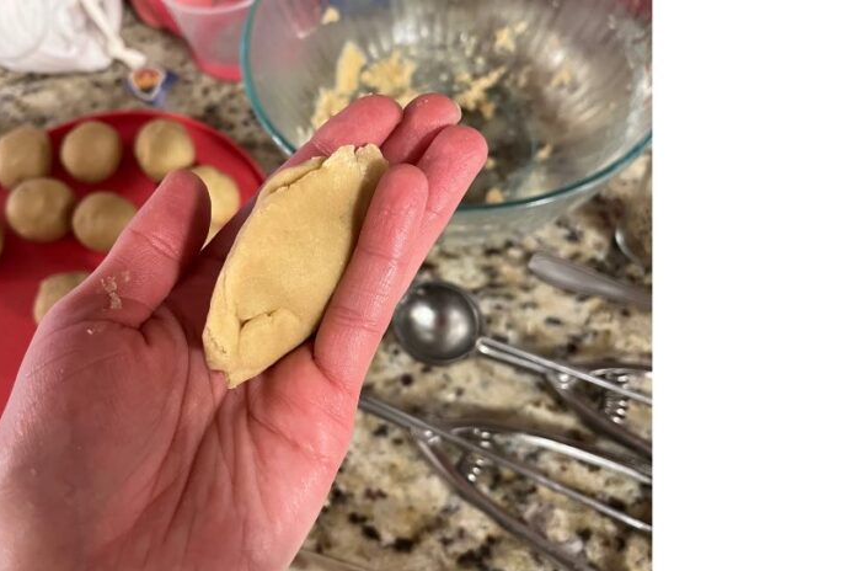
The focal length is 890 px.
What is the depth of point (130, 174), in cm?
49.9
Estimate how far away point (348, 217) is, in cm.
29.7
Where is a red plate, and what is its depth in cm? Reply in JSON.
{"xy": [67, 251], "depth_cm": 48.0}
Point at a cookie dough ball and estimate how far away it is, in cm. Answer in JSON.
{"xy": [218, 197], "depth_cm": 45.7}
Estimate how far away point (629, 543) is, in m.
0.392
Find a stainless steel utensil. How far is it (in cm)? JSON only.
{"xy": [495, 510], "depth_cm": 39.3}
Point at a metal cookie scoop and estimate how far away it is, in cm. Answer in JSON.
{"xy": [463, 337], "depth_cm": 43.7}
